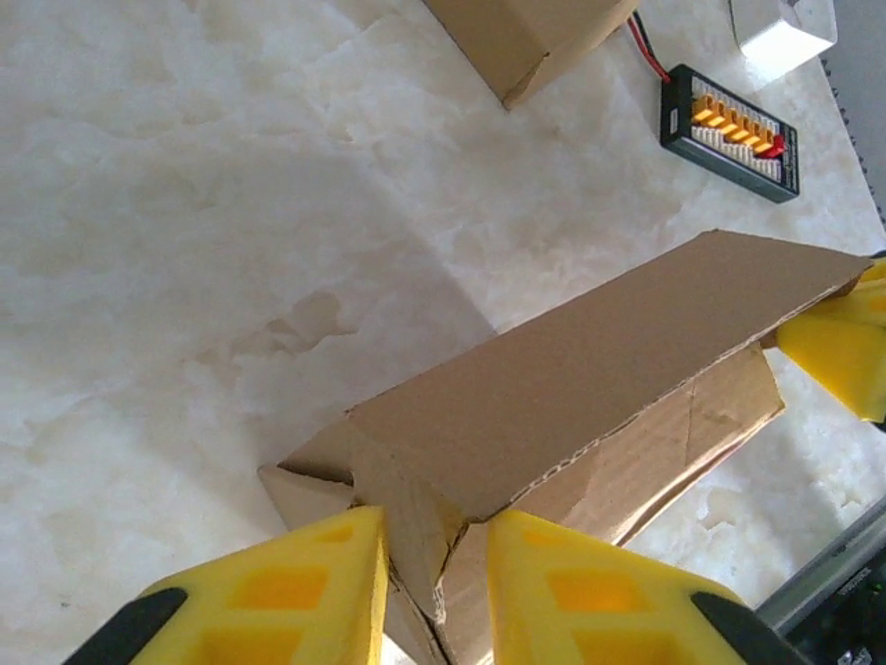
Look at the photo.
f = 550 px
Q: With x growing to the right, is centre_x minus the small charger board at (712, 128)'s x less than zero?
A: yes
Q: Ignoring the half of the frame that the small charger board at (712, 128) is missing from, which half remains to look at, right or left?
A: right
